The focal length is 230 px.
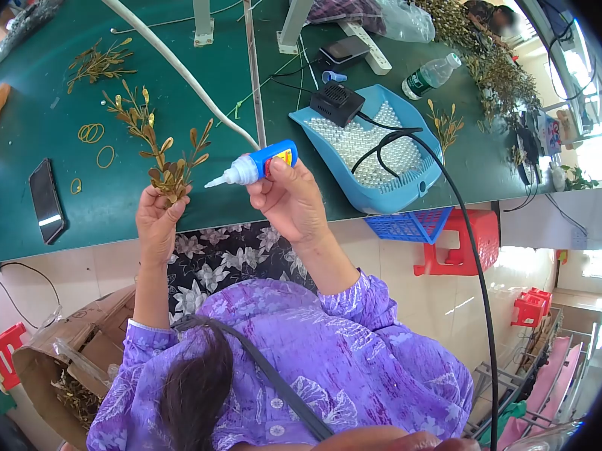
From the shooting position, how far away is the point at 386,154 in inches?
16.40

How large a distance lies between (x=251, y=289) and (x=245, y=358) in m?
0.183

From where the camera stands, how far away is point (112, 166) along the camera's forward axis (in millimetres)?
296

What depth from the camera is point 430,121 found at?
474 millimetres

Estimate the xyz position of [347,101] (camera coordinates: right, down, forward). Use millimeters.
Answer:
(84, -217, 358)

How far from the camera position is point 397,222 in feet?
3.464

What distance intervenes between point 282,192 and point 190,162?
126mm

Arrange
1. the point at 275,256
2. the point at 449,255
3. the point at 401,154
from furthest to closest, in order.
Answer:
1. the point at 449,255
2. the point at 275,256
3. the point at 401,154

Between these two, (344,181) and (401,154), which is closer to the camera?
(344,181)

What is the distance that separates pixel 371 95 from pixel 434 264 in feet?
4.183

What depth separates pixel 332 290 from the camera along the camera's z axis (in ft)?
0.991

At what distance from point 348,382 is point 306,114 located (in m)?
0.404

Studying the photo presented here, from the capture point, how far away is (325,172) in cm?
39.4

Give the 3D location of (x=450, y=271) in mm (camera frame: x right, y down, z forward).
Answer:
(968, 289, 1240)

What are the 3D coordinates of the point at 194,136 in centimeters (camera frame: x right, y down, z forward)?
(-12.6, -10.6, 24.0)

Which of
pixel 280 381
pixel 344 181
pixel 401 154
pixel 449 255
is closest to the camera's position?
pixel 280 381

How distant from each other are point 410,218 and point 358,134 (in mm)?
649

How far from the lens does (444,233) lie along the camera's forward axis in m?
1.537

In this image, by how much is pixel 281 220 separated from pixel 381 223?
1032 millimetres

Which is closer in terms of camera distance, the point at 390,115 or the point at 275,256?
the point at 390,115

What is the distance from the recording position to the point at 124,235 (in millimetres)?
304

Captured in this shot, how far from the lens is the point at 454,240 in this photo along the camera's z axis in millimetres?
1481
